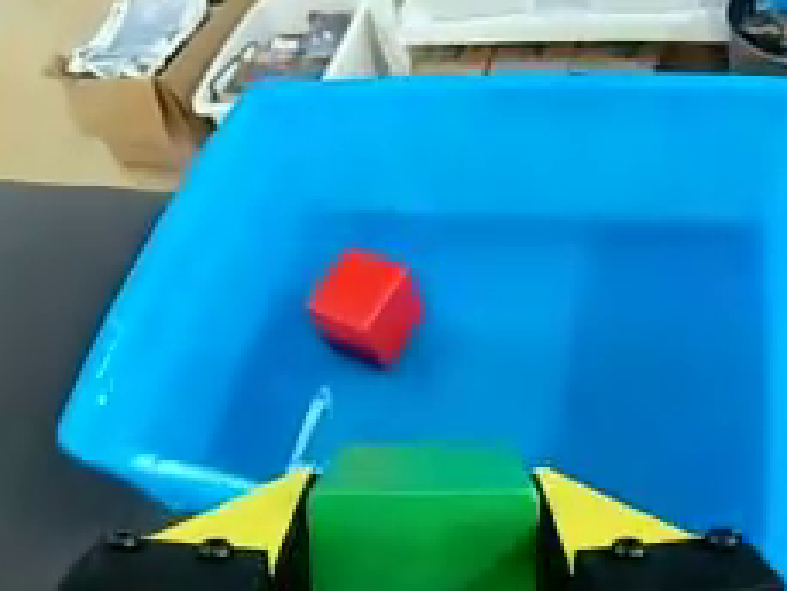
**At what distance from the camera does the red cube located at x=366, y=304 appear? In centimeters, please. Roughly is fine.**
~26 centimeters

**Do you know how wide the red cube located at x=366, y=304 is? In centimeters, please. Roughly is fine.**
~4 centimeters

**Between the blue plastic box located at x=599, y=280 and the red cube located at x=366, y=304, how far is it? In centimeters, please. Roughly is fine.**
~9 centimeters

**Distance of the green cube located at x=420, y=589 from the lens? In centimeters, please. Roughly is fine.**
~10 centimeters

